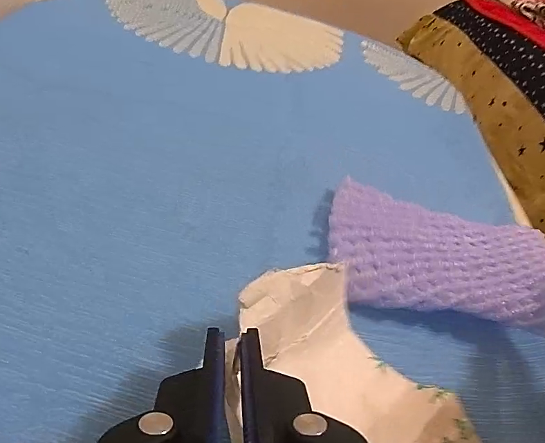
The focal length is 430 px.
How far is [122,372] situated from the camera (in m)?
0.137

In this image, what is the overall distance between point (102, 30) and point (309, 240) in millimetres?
276

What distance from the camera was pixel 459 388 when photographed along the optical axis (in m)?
0.175

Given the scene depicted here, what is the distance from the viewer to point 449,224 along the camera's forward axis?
0.236 metres

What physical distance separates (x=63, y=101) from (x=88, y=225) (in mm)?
111

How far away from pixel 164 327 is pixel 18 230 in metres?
0.080

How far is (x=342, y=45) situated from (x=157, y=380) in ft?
1.417

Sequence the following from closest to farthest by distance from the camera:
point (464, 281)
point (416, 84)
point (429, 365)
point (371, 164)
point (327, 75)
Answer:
point (429, 365), point (464, 281), point (371, 164), point (327, 75), point (416, 84)

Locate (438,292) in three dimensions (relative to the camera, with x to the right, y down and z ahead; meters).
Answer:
(0.081, 0.034, 0.194)

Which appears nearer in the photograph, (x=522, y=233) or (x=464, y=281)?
(x=464, y=281)

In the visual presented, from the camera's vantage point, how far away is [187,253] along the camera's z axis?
187 millimetres

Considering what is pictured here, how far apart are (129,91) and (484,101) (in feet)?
2.400

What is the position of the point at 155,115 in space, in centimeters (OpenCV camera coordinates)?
(-7.3, -6.8, 26.0)

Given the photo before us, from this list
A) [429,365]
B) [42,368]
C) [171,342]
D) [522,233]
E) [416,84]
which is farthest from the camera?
[416,84]

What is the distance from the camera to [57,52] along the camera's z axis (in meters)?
0.282

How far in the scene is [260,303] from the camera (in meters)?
0.142

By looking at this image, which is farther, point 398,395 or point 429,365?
point 429,365

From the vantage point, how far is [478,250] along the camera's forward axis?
0.718ft

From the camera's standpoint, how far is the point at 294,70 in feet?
1.252

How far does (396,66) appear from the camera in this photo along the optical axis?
458 millimetres

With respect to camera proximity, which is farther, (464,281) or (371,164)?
(371,164)

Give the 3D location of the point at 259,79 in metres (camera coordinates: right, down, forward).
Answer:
(-0.009, -0.119, 0.345)

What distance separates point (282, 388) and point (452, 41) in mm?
1065
